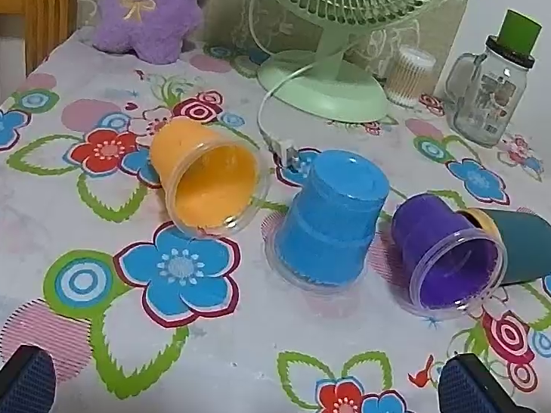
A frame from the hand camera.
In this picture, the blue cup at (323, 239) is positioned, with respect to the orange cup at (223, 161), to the right.
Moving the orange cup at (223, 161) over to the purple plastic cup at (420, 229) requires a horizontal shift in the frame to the right.
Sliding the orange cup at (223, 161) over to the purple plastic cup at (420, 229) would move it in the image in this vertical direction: down.
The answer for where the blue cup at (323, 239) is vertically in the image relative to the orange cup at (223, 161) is down.
